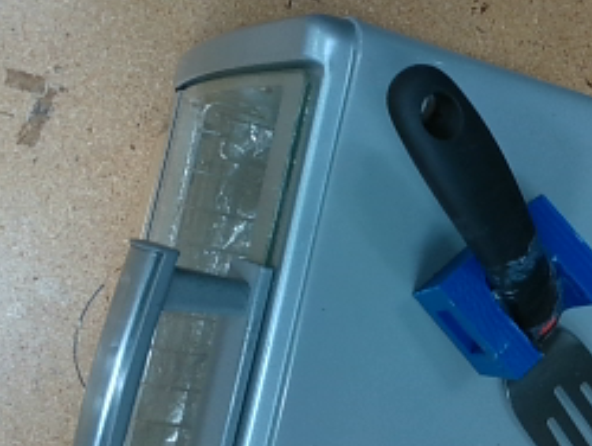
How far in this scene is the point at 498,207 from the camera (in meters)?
0.224

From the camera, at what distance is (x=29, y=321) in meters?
0.475

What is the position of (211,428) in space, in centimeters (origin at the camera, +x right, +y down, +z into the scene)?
(-3.1, 7.6, 27.1)

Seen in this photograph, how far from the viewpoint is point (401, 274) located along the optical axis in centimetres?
27.4

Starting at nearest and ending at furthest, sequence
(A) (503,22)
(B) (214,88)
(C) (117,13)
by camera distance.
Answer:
(B) (214,88), (C) (117,13), (A) (503,22)

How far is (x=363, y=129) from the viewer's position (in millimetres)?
268

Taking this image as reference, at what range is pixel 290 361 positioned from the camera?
0.265m

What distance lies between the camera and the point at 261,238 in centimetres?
27.4

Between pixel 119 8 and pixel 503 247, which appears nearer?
pixel 503 247

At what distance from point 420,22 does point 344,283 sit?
12.69 inches

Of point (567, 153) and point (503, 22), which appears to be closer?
point (567, 153)

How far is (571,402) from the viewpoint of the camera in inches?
11.59

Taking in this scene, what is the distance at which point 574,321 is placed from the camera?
29.7cm

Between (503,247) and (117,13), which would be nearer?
(503,247)

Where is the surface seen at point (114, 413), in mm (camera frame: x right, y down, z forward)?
(-58, 61, 237)

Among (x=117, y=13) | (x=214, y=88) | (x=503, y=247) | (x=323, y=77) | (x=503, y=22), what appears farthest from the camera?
(x=503, y=22)

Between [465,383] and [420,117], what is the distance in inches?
4.77

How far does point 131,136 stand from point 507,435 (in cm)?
30.8

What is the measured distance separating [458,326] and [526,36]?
0.362m

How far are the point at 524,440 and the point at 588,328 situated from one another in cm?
5.3

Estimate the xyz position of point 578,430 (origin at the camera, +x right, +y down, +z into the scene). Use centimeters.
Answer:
(11.7, 8.6, 29.7)

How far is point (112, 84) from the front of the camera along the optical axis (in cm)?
47.8

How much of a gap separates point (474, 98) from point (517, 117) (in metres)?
0.020
